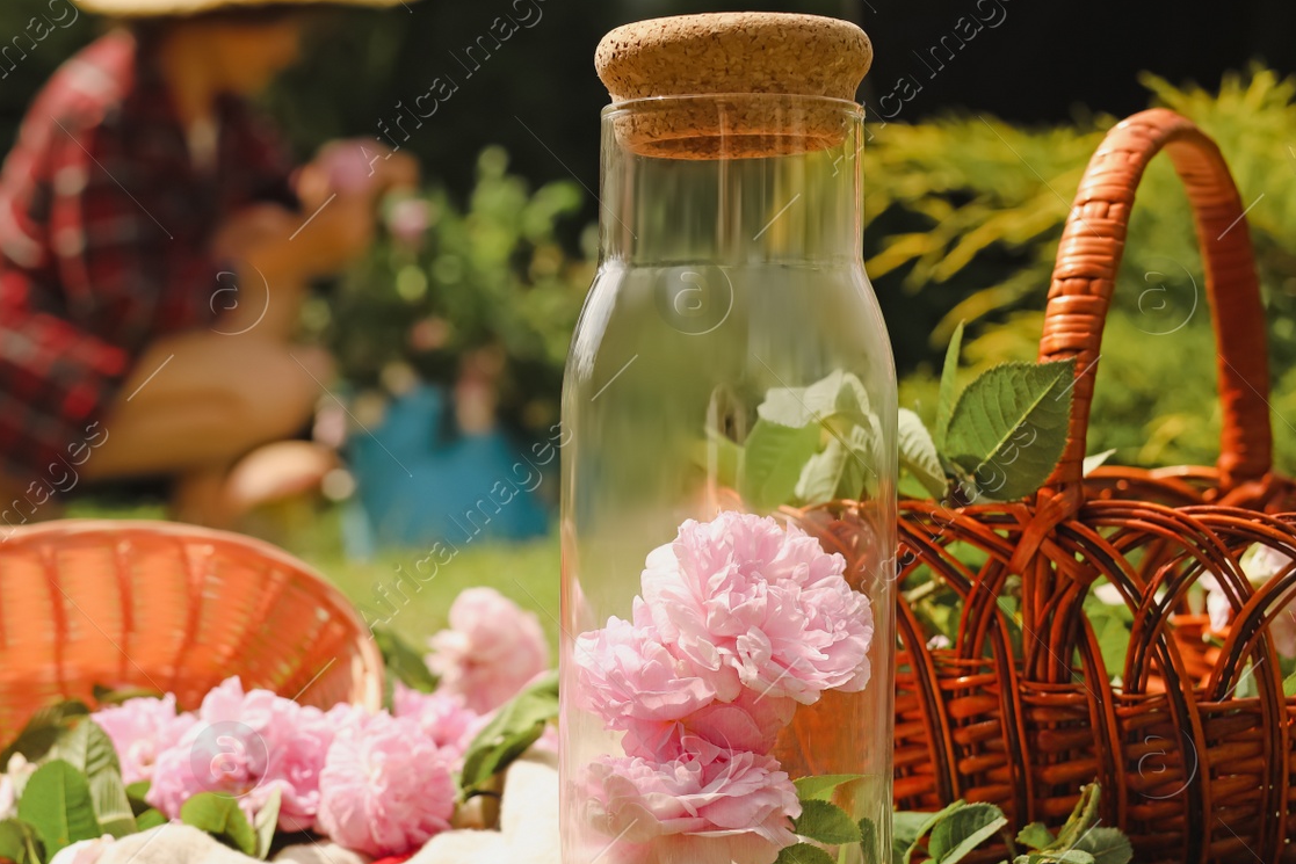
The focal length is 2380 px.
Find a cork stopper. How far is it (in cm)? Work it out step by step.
Position in the image: (737, 82)
Opposite edges: (607, 86), (866, 75)
Span in pixels = √((866 − 607)² + (86 − 75)²) = 259 px
Physical span ≈ 6.8 cm
Distance from the camera = focal length × physical span / span in pixels = 2380 × 6.8 / 259 = 62.5 cm
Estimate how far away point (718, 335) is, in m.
0.65
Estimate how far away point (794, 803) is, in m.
0.62
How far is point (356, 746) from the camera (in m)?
0.79
